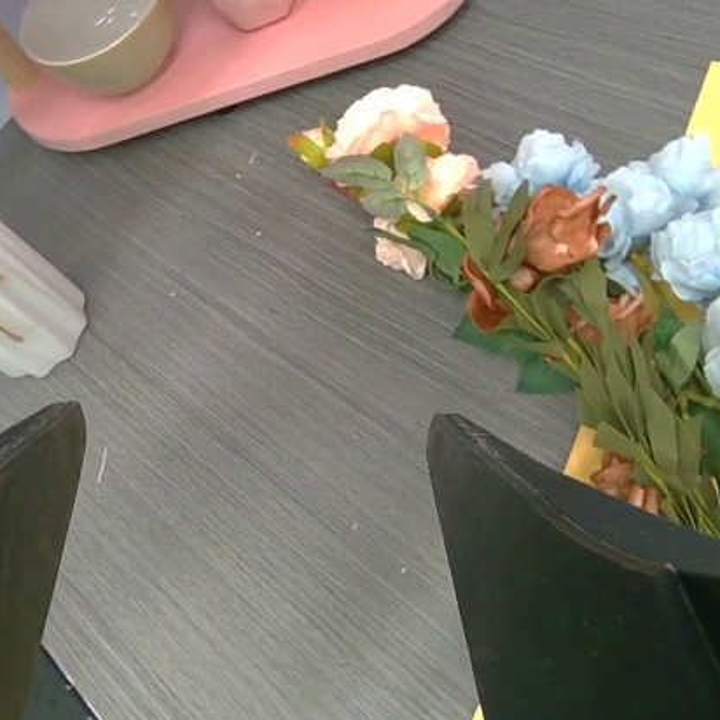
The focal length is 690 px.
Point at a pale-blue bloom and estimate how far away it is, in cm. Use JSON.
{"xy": [710, 254], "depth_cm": 30.1}
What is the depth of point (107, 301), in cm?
49.2
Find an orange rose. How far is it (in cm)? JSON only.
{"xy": [563, 226], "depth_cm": 29.4}
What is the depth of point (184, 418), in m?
0.435
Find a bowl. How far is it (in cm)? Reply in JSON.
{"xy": [100, 7], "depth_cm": 51.8}
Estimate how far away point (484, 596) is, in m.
0.113
